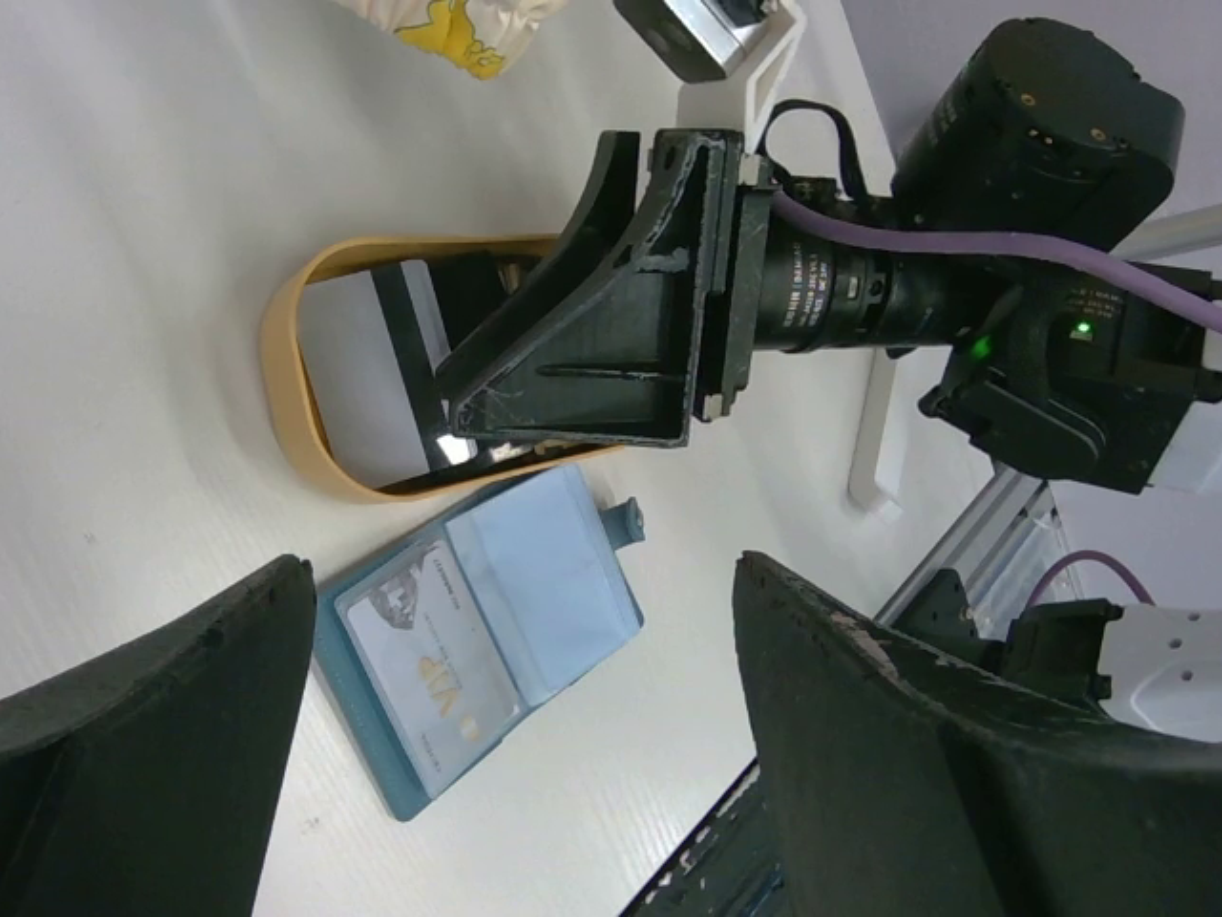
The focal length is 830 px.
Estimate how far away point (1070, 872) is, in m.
0.056
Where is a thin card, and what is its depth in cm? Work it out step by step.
Pixel: (413, 619)
Endpoints: (388, 568), (478, 758)
Size in pixels = √((478 − 388)² + (758 − 568)²) = 210 px
Actual size ≈ 9.3 cm
Distance = focal length × actual size ÷ size in pixels = 830 × 9.3 ÷ 210 = 36.8 cm
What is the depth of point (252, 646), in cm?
11.2
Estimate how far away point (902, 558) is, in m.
0.593
